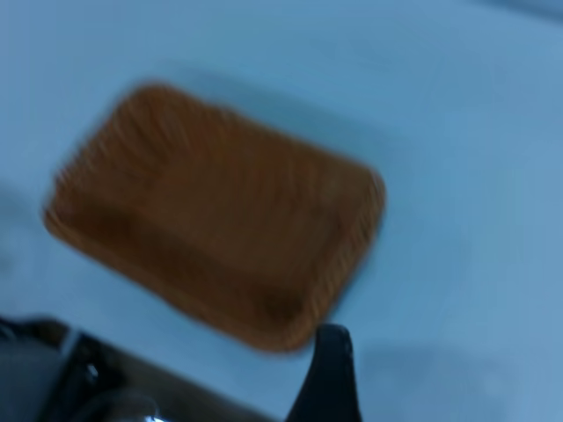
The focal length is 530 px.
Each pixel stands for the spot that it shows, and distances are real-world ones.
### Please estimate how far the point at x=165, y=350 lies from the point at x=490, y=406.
About 355 mm.

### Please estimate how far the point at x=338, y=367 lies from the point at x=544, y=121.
About 604 mm.

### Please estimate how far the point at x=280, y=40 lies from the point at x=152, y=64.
About 169 mm.

